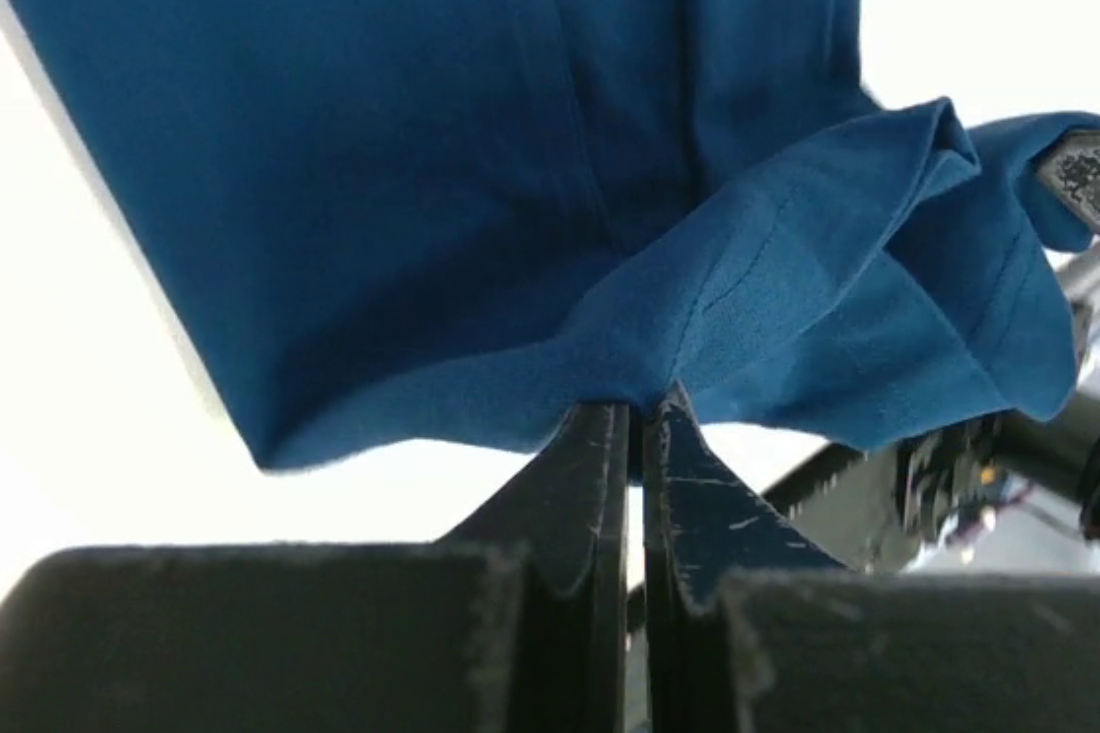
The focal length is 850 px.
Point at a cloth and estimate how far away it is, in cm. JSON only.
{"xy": [517, 178], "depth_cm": 21.9}
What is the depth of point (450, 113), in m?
0.202
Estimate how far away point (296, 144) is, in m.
0.179
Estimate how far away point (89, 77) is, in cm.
15.0
